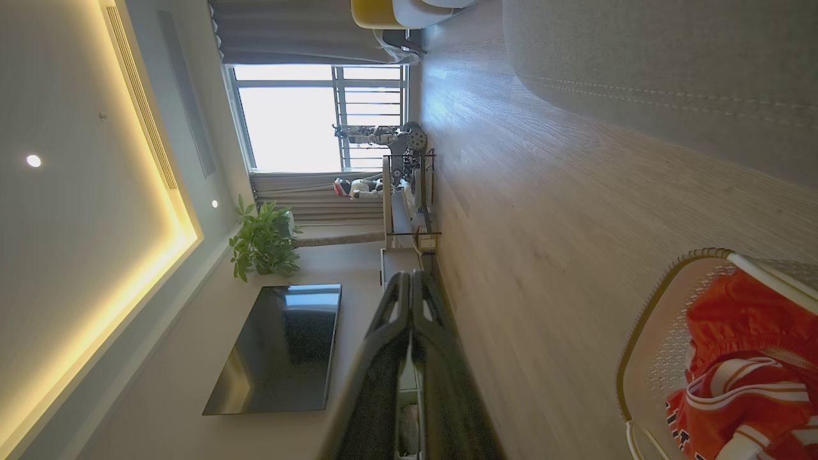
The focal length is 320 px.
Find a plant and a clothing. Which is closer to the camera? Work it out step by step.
Plant: at (262, 243), depth: about 336.1 cm
Clothing: at (742, 358), depth: about 35.1 cm
Depths: 35.1 < 336.1
Answer: clothing
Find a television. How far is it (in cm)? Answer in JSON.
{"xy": [282, 349], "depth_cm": 239.9}
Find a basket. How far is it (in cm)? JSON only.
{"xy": [652, 338], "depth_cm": 40.8}
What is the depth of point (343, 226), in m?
3.72
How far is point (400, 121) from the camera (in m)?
3.80
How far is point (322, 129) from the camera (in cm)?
385.5
